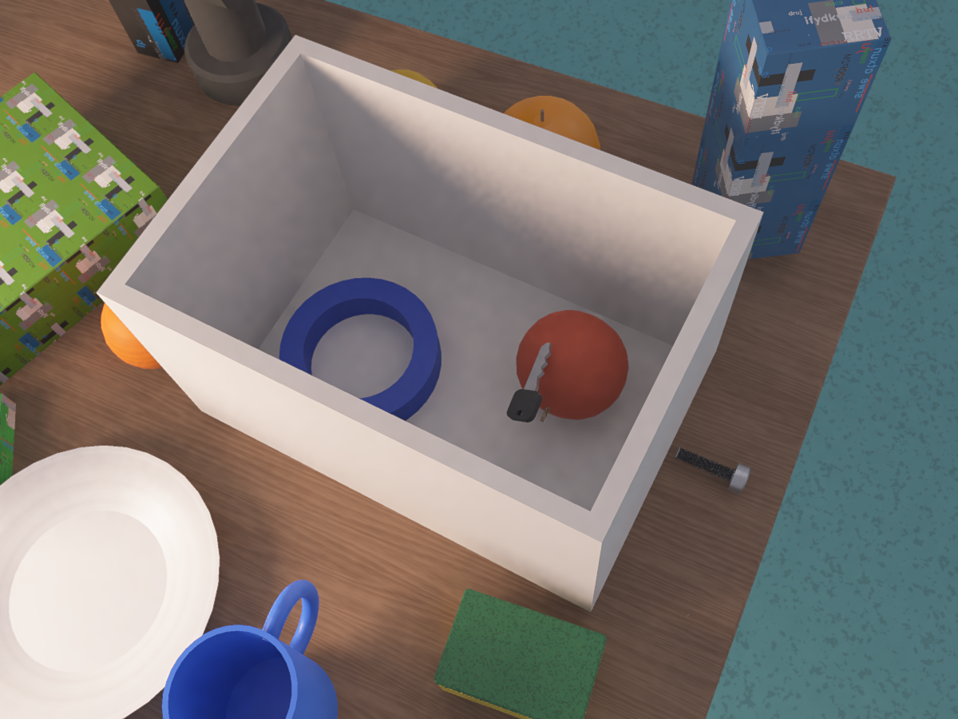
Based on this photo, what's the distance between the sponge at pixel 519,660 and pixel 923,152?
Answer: 158.5 centimetres
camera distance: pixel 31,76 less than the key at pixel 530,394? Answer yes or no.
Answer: no
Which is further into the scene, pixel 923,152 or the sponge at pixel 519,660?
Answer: pixel 923,152
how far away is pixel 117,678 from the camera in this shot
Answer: 59.1 centimetres
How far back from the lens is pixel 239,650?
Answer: 55.2 centimetres
